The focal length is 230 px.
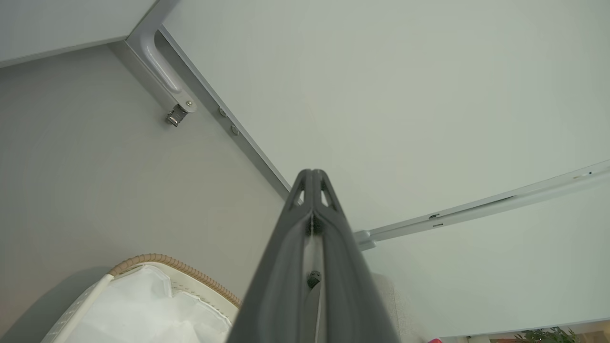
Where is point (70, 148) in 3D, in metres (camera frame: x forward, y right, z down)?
(0.407, -0.430, -0.027)

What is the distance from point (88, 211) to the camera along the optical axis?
399mm

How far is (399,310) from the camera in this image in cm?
59.4

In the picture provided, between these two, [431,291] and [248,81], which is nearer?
[248,81]

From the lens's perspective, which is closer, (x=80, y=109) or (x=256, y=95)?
(x=80, y=109)

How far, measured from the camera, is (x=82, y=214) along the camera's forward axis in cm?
38.9

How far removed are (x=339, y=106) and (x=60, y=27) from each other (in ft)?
1.87

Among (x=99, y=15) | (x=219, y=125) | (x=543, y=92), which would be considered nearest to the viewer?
(x=99, y=15)

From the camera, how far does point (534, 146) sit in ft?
2.02

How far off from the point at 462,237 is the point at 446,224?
0.321 feet

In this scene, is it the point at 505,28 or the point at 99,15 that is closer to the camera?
the point at 99,15

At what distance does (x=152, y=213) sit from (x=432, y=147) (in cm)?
73.9

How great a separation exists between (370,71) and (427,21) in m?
0.16

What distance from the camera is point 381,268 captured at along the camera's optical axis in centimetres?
103.4

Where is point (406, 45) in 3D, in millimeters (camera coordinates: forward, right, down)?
(533, 236, -276)

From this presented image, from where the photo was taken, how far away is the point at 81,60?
47.3 cm

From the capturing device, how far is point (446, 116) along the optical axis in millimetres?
611

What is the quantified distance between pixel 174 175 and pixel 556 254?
4.386 feet

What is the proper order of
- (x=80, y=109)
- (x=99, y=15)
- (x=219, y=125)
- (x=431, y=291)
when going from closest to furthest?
(x=99, y=15) → (x=80, y=109) → (x=219, y=125) → (x=431, y=291)

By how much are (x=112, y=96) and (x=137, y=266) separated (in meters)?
0.40

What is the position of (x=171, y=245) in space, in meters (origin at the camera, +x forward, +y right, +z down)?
(0.500, -0.290, 0.178)

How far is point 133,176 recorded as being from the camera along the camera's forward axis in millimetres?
486

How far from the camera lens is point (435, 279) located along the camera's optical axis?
1019 millimetres
